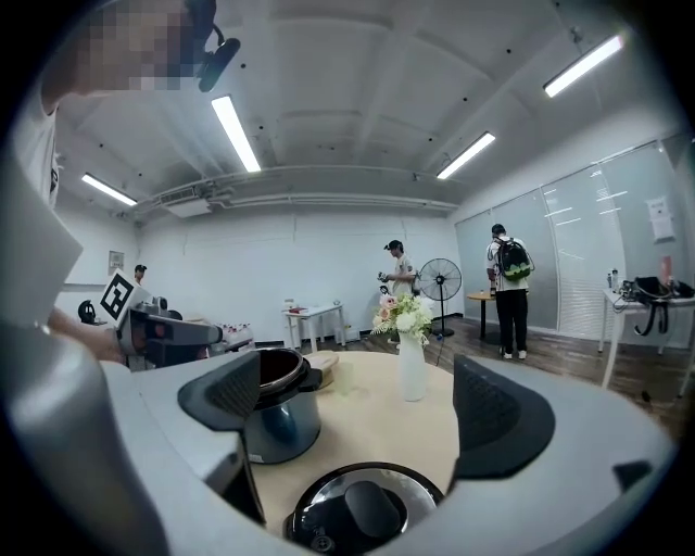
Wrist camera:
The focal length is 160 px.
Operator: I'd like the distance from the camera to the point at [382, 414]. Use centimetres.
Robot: 38.6 centimetres
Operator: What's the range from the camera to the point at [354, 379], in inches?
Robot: 23.9 inches
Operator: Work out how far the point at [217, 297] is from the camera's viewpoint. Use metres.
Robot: 2.868 metres
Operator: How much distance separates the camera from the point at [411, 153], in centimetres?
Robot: 298.4 centimetres
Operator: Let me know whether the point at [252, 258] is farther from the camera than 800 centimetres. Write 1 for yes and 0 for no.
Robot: 0
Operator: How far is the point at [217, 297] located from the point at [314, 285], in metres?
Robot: 2.107 metres
